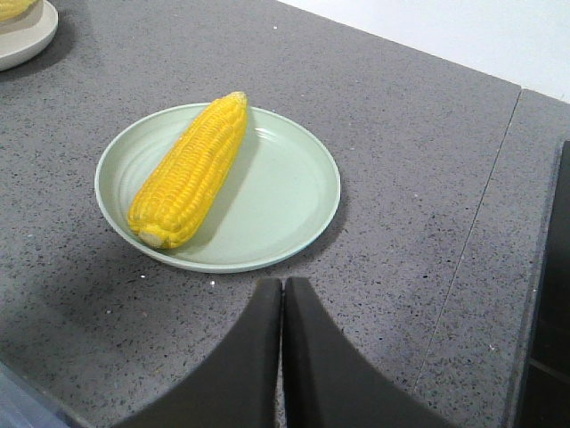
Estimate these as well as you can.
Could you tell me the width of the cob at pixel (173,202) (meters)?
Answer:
Around 0.048 m.
